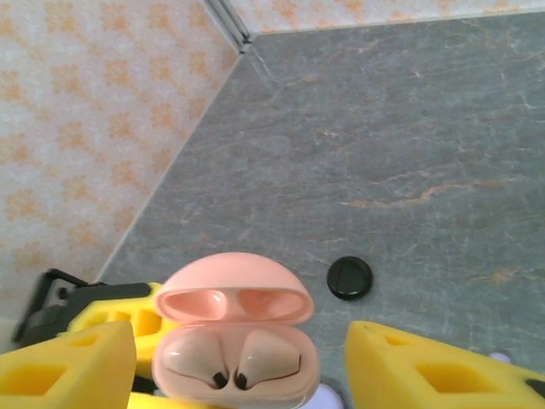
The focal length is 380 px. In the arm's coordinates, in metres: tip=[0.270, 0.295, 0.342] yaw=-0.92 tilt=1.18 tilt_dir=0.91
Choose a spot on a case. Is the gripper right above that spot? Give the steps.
Case: pixel (235, 393)
Going straight down, the gripper lands at: (268, 351)
Offset right in the picture ≈ -0.012 m
Offset up in the picture ≈ -0.009 m
Picture right, in the arm's axes = (cos(yaw), sin(yaw)) = (cos(-0.92), sin(-0.92)) = (0.606, -0.796)
Picture up, in the arm's axes = (-sin(yaw), cos(yaw)) = (0.796, 0.606)
Move = offset right · picture right + offset up · picture up = -0.012 · (0.606, -0.796) + (-0.009) · (0.796, 0.606) = (-0.014, 0.004) m
New position = tip + move = (0.270, 0.295) + (-0.014, 0.004) = (0.256, 0.299) m
Length of the move = √((-0.014)² + 0.004²) = 0.015 m
Lined up (within 0.02 m)? 0.015 < 0.02, so yes
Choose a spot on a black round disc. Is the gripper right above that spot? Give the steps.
Black round disc: pixel (349, 279)
Going straight down, the gripper lands at: (268, 351)
Offset right in the picture ≈ -0.052 m, after correcting for the viewing angle (in raw pixels, the point is right of the landing spot)
Offset up in the picture ≈ 0.145 m
Picture right, in the arm's axes = (cos(yaw), sin(yaw)) = (cos(-0.92), sin(-0.92)) = (0.606, -0.796)
Picture up, in the arm's axes = (-sin(yaw), cos(yaw)) = (0.796, 0.606)
Move = offset right · picture right + offset up · picture up = -0.052 · (0.606, -0.796) + 0.145 · (0.796, 0.606) = (0.084, 0.129) m
New position = tip + move = (0.270, 0.295) + (0.084, 0.129) = (0.354, 0.424) m
Length of the move = √(0.084² + 0.129²) = 0.154 m
Lined up (within 0.02 m)? 0.154 ≥ 0.02, so no
